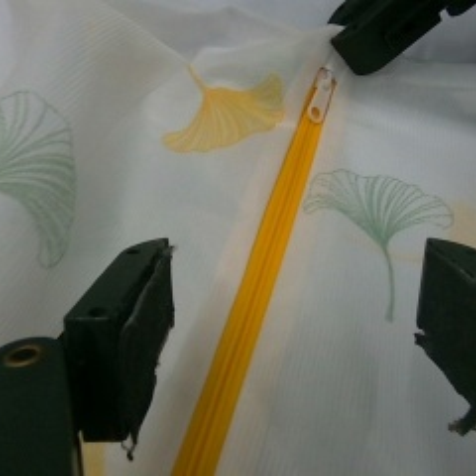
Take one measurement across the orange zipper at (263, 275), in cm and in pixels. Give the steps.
True size ≈ 1.1 cm
Edges: (247, 270), (277, 280)
Apparent size = √((277 - 247)² + (280 - 270)²) = 32 px
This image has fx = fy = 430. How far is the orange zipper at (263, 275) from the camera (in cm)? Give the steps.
Distance from the camera = focal length × true size / apparent size = 430 × 1.1 / 32 = 14.8 cm
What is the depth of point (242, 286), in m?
0.144
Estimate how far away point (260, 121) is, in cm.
18.6
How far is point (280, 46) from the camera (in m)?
0.194
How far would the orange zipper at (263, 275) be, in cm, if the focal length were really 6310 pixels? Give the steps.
Distance from the camera = focal length × true size / apparent size = 6310 × 1.1 / 32 = 216.9 cm
